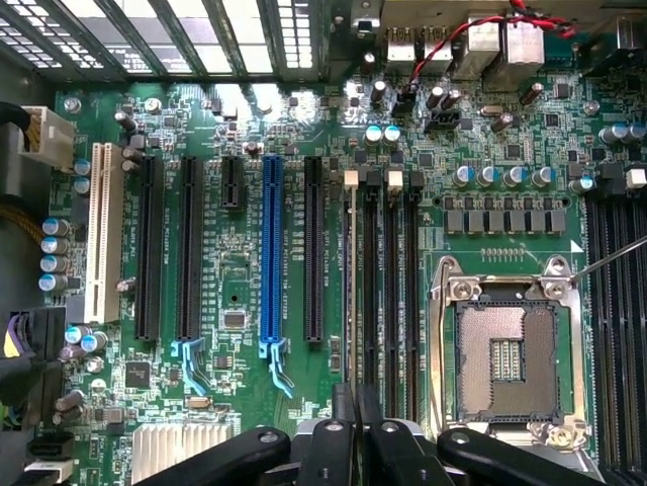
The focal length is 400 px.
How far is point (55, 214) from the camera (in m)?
0.201
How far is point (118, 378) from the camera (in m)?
0.195
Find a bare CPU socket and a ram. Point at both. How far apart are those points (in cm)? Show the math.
Bare CPU socket: at (505, 358), depth ≈ 19.5 cm
Ram: at (351, 274), depth ≈ 19.7 cm
Gap in the image plane ≈ 8.7 cm
Depth gap = 19.7 - 19.5 = 0.2 cm
Distance = √(gap in the image plane² + depth gap²) = √(8.7² + 0.2²) = 8.7 cm
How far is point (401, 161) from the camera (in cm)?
20.5
